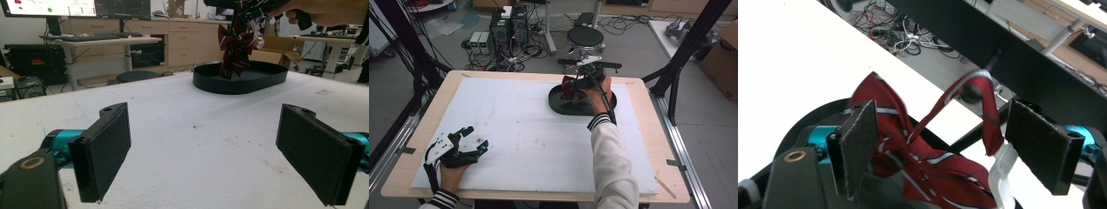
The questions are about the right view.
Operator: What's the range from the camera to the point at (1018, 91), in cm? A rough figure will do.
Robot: 10 cm.
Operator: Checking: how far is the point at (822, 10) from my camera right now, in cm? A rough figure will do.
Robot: 38 cm.
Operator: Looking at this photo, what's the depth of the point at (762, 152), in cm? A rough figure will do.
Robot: 20 cm.
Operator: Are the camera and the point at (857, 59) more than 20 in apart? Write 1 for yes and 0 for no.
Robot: 0
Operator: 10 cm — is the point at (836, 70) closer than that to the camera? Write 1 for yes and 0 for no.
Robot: 0
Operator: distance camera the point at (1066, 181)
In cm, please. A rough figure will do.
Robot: 6 cm.
